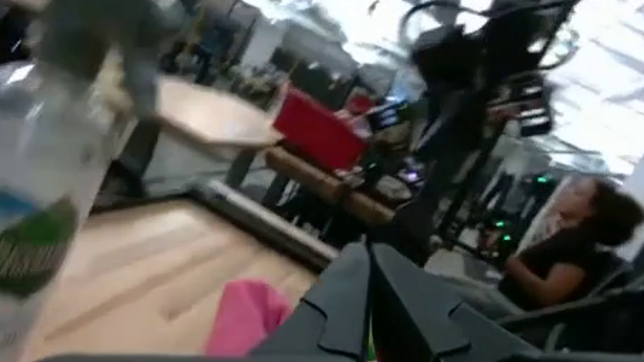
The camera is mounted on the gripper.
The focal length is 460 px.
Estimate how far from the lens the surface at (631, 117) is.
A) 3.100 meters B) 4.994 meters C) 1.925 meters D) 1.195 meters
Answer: B
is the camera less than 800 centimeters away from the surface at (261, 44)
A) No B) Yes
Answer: B
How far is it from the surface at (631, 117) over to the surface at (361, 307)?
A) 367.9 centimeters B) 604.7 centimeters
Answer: B
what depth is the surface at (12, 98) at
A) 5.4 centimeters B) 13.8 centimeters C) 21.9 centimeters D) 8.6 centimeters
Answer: C
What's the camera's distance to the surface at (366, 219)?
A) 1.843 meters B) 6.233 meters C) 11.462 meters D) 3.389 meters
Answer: A
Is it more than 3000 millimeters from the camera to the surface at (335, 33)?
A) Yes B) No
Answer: A
